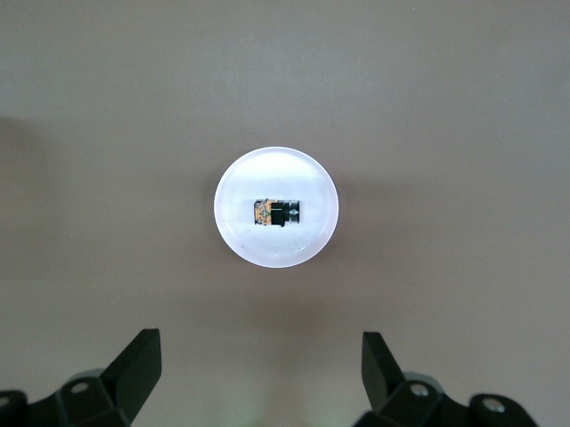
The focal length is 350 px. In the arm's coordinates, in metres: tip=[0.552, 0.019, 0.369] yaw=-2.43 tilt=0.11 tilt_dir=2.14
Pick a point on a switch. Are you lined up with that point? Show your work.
Switch: at (275, 213)
Where the gripper would land: (281, 202)
Offset right in the picture ≈ -0.008 m
Offset up in the picture ≈ -0.015 m
Picture right, in the arm's axes = (cos(yaw), sin(yaw)) = (cos(-2.43), sin(-2.43)) = (-0.757, -0.653)
Picture up, in the arm's axes = (-sin(yaw), cos(yaw)) = (0.653, -0.757)
Move = offset right · picture right + offset up · picture up = -0.008 · (-0.757, -0.653) + (-0.015) · (0.653, -0.757) = (-0.004, 0.017) m
New position = tip + move = (0.552, 0.019) + (-0.004, 0.017) = (0.548, 0.036) m
Distance to move = √((-0.004)² + 0.017²) = 0.017 m
Lined up (within 0.02 m)? 0.017 < 0.02, so yes
